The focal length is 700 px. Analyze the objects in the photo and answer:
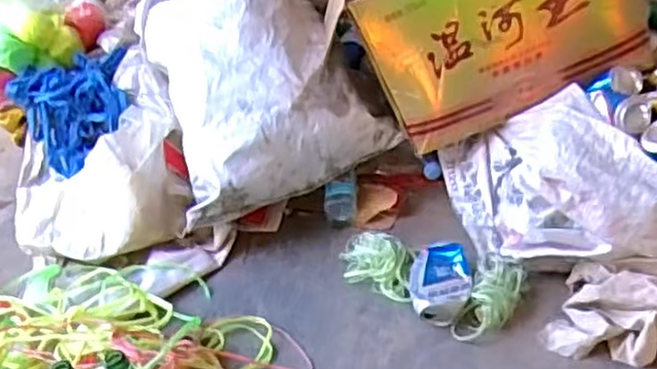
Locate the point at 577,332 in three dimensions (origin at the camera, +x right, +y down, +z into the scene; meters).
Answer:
(0.368, 0.220, 1.029)

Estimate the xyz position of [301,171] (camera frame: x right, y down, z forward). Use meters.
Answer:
(-0.047, -0.019, 1.231)

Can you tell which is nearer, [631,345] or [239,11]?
[631,345]

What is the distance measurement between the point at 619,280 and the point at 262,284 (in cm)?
56.2

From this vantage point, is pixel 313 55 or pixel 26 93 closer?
pixel 313 55

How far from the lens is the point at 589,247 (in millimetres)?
1070

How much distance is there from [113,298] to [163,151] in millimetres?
285

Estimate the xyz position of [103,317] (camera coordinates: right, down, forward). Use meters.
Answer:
(-0.355, 0.211, 1.087)

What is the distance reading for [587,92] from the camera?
1.113 metres

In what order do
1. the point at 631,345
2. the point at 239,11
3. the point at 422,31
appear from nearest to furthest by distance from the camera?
the point at 631,345
the point at 422,31
the point at 239,11

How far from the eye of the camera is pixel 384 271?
113.1 centimetres

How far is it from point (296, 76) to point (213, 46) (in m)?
0.158

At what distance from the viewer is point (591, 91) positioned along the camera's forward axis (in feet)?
3.759

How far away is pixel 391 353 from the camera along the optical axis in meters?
1.046

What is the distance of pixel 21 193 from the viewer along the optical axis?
4.471ft

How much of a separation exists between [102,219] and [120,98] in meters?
0.322

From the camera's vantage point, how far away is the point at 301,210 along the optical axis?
132.8cm

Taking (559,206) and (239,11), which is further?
(239,11)

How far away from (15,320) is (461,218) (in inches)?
30.07

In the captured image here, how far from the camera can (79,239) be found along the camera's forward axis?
49.66 inches

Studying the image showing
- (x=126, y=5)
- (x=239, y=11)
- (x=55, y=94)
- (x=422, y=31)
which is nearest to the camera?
(x=422, y=31)

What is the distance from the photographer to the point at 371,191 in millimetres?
1324

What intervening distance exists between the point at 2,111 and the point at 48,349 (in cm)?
71.0
